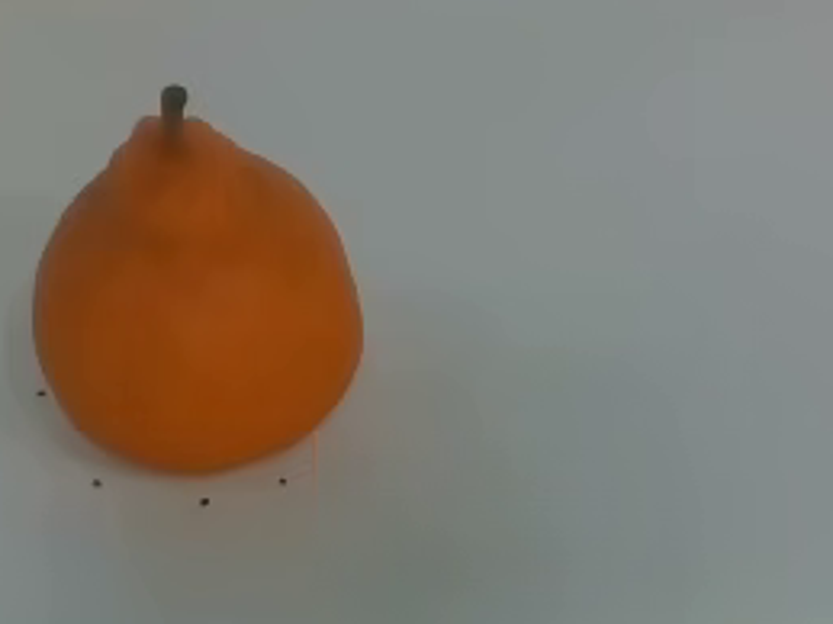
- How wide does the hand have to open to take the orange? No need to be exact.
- roughly 80 millimetres
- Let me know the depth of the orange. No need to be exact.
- roughly 448 millimetres
